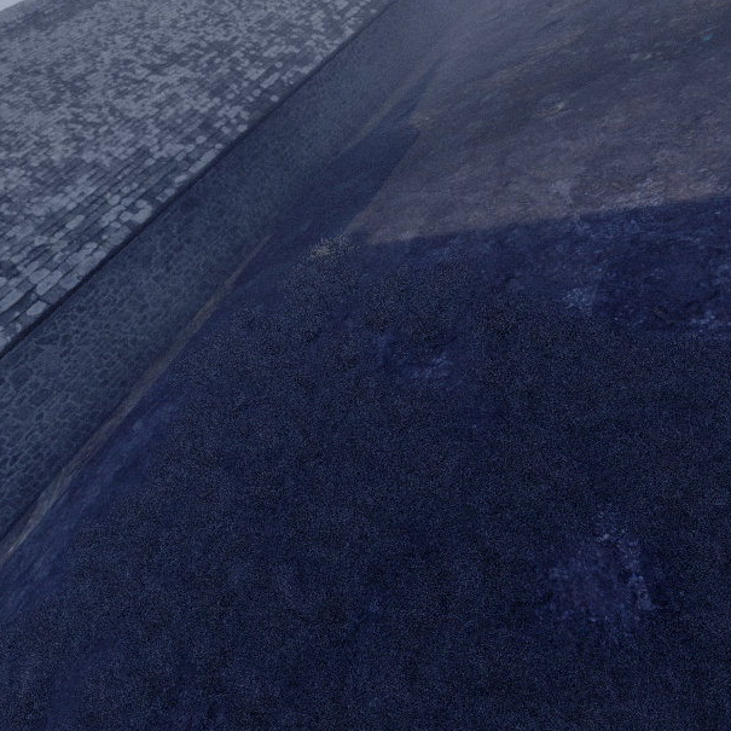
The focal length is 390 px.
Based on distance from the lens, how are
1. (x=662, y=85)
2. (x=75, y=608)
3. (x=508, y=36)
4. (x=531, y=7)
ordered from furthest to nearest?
(x=531, y=7), (x=508, y=36), (x=662, y=85), (x=75, y=608)

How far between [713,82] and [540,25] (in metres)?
10.3

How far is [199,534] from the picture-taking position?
5842 mm

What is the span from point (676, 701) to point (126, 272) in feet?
43.0

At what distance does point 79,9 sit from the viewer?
46.3 ft

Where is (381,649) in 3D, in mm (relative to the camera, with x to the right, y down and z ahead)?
(152, 2789, 3768)

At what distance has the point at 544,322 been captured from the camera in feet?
17.9

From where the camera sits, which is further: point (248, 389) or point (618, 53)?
point (618, 53)

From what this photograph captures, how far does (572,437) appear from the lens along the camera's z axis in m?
4.37

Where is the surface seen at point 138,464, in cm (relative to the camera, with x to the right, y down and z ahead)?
(-504, 219, 848)

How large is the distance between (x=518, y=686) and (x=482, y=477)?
1851 mm

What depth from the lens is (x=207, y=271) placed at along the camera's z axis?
41.6ft

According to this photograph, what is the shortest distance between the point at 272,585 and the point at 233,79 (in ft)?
53.5

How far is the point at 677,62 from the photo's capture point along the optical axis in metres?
8.74

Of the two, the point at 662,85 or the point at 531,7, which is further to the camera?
the point at 531,7

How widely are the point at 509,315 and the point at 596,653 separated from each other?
13.3 feet

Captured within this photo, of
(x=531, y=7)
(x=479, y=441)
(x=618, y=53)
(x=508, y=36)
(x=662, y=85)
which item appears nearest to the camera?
(x=479, y=441)

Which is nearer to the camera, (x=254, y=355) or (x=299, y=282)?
(x=254, y=355)

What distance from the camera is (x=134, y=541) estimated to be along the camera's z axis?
666cm

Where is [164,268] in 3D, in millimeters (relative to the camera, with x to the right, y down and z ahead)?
(-6082, -2927, 11675)

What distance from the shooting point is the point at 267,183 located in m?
14.1

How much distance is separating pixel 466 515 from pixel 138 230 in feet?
37.4

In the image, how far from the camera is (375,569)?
446 cm
